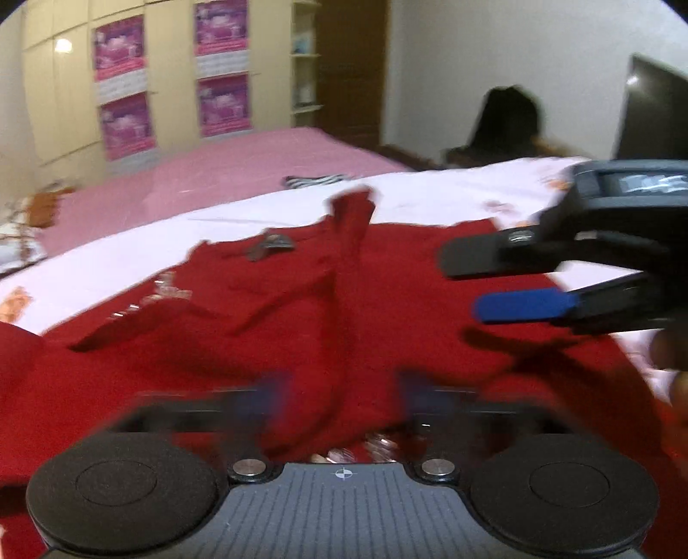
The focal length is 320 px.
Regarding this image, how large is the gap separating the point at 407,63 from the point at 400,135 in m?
0.820

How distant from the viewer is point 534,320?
15.4cm

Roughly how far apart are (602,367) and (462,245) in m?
0.128

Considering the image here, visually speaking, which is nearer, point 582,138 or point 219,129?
point 582,138

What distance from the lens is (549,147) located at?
153.4cm

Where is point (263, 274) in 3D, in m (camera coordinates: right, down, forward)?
(-0.060, -0.019, 0.233)

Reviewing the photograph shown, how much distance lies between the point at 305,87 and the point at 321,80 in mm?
179

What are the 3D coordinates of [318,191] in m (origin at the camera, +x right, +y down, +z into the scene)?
(-0.031, -0.131, 0.371)

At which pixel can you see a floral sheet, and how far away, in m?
(129,258), 0.257 m

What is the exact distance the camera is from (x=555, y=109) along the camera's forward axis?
1528mm

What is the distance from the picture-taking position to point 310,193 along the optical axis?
0.364 m

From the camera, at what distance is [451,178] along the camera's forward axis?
0.425m

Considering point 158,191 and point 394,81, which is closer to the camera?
point 158,191

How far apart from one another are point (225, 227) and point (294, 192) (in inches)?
4.15

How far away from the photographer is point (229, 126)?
2040mm

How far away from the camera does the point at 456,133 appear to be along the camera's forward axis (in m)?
2.441

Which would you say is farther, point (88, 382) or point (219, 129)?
point (219, 129)

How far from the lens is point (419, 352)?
16.7 cm
